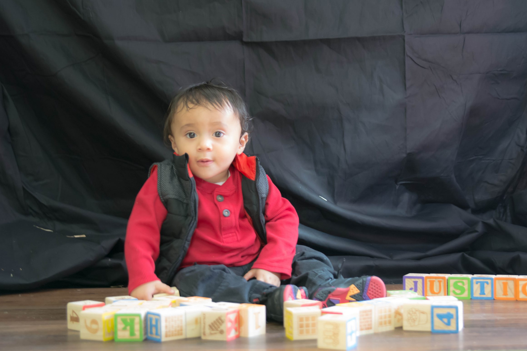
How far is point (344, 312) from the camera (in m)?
1.040
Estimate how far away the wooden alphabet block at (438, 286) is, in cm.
147.3
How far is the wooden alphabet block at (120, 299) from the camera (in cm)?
123.4
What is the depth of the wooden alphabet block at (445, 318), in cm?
109.3
